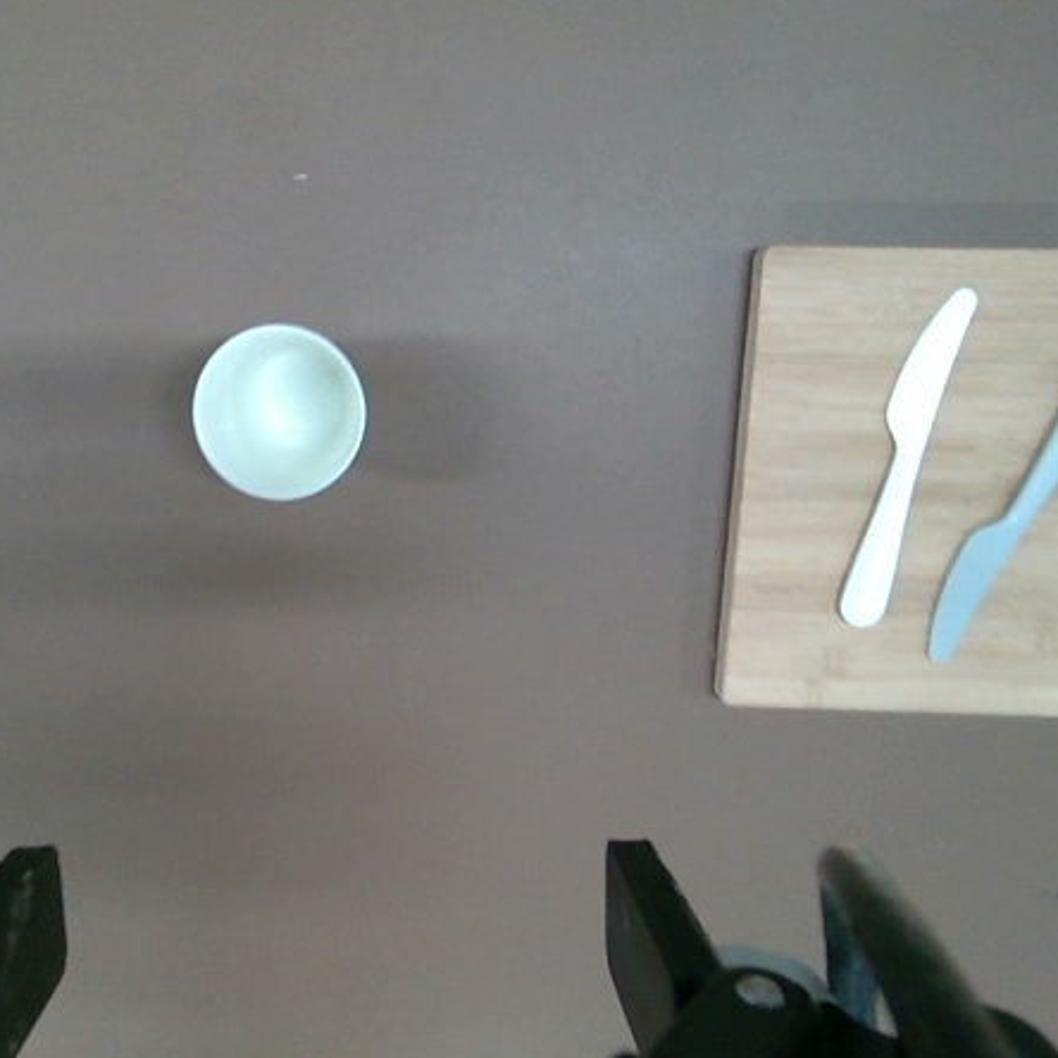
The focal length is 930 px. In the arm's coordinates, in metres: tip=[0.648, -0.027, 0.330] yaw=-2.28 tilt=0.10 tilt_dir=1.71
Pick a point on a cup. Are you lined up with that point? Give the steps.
Cup: pixel (279, 403)
Going straight down, the gripper lands at: (408, 513)
Error right in the image ~ -0.060 m
Error up in the image ~ 0.062 m
Image right, in the arm's axes = (cos(yaw), sin(yaw)) = (cos(-2.28), sin(-2.28)) = (-0.651, -0.759)
Image up, in the arm's axes = (-sin(yaw), cos(yaw)) = (0.759, -0.651)
Move = error right * image right + error up * image up = -0.060 * (-0.651, -0.759) + 0.062 * (0.759, -0.651) = (0.086, 0.005) m
Goal = tip + move = (0.648, -0.027) + (0.086, 0.005) = (0.734, -0.022) m
Distance to move = sqrt(0.086**2 + 0.005**2) = 0.086 m
Lined up (within 0.02 m)? 0.086 >= 0.02, so no
